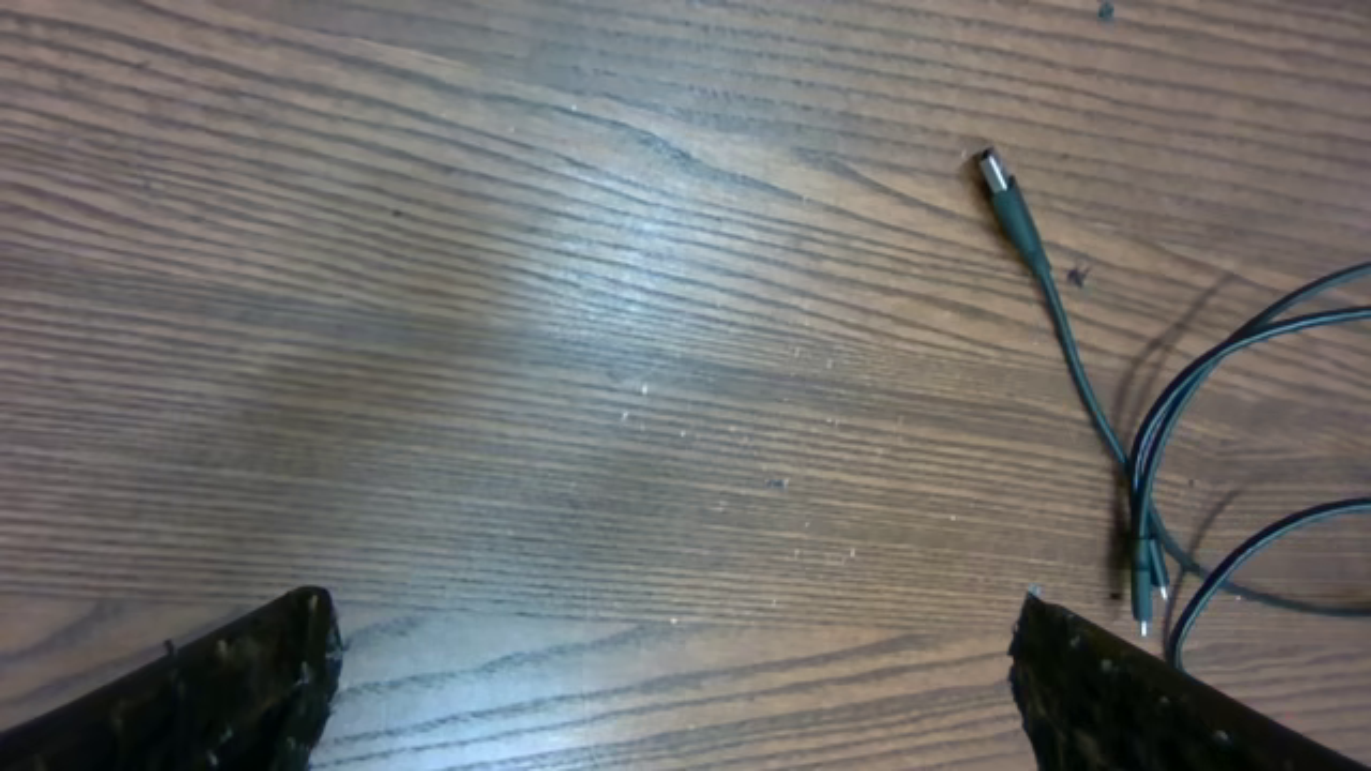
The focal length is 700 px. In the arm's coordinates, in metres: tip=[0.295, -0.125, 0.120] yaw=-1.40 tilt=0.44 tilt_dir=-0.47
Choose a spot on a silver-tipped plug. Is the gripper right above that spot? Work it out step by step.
Silver-tipped plug: at (997, 174)
Spot straight below the gripper: (572, 451)
Gap right in the image ≈ 0.147 m
Gap up in the image ≈ 0.093 m
Image right, in the arm's axes = (cos(yaw), sin(yaw)) = (cos(-1.40), sin(-1.40)) = (0.170, -0.985)
Image up, in the arm's axes = (-sin(yaw), cos(yaw)) = (0.985, 0.170)
Move = gap right × image right + gap up × image up = 0.147 × (0.170, -0.985) + 0.093 × (0.985, 0.170) = (0.117, -0.129) m
Target = tip + move = (0.295, -0.125) + (0.117, -0.129) = (0.412, -0.254) m
Length of the move = √(0.117² + (-0.129)²) = 0.174 m
Lined up (within 0.02 m)? 0.174 ≥ 0.02, so no
